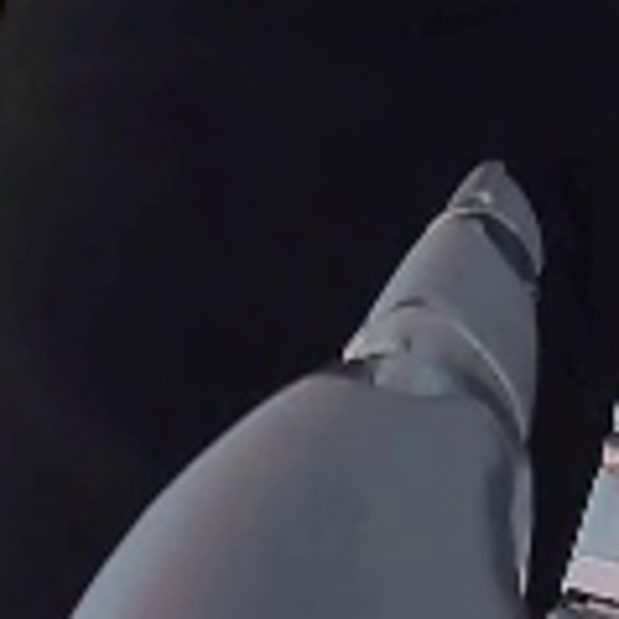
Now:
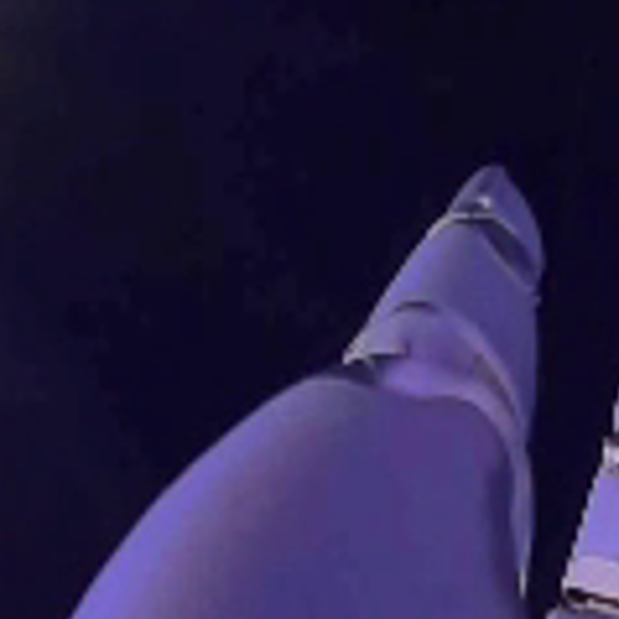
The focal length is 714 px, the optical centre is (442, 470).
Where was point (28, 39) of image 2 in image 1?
[48, 101]
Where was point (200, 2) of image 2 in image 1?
[216, 49]
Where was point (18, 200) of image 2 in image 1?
[48, 265]
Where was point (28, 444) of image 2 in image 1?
[75, 511]
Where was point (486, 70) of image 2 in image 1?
[511, 93]
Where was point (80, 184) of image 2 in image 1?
[109, 245]
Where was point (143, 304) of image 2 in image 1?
[179, 363]
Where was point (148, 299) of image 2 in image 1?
[184, 357]
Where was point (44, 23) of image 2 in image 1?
[62, 84]
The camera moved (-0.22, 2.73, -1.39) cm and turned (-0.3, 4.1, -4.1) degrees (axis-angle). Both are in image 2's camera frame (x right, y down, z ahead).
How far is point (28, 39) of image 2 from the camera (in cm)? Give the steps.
In image 1: (48, 101)
Lens distortion: too large to triangulate
Depth by eye: about 97.6 cm
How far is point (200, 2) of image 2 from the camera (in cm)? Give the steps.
In image 1: (216, 49)
Lens distortion: too large to triangulate
Depth by eye: about 84.0 cm
